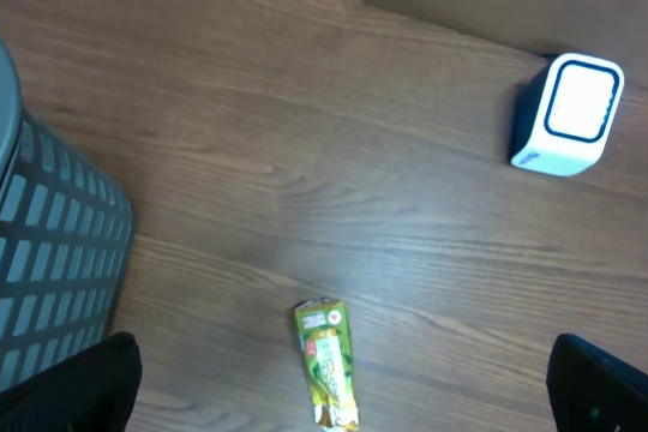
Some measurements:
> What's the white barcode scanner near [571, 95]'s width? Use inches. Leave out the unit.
4.2
